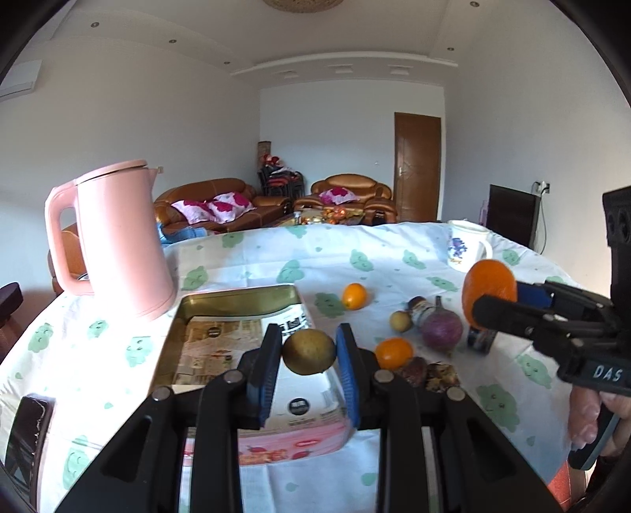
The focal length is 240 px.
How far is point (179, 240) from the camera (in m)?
1.370
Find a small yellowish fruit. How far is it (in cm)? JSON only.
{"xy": [400, 321], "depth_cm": 27.5}
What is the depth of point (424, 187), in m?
3.853
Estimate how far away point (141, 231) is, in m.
0.272
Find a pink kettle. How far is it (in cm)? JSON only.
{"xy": [118, 237], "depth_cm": 24.3}
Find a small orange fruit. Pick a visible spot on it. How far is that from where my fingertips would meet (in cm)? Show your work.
Where the fingertips would meet: pixel (308, 332), depth ≈ 13.1 cm
Small orange fruit: pixel (354, 296), depth ≈ 32.2 cm
Ahead = object depth - fingertip depth = 32.2 - 13.1 = 19.1 cm
Right of the fingertips ≈ 6.2 cm
Down from the fingertips ≈ 0.1 cm
Total distance = √(ahead² + right² + down²) = √(19.1² + 6.2² + 0.1²) = 20.1 cm
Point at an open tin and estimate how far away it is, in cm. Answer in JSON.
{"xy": [236, 300], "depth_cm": 29.8}
